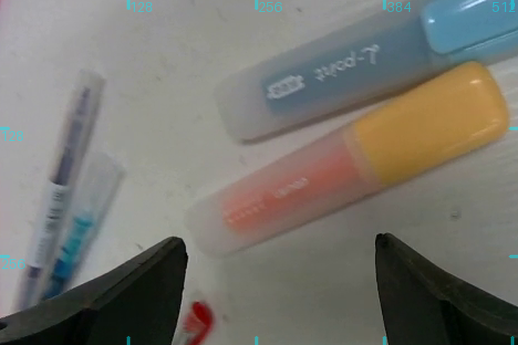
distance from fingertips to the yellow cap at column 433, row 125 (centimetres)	6.3
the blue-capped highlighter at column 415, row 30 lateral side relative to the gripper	right
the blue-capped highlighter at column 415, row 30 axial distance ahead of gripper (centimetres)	3.3
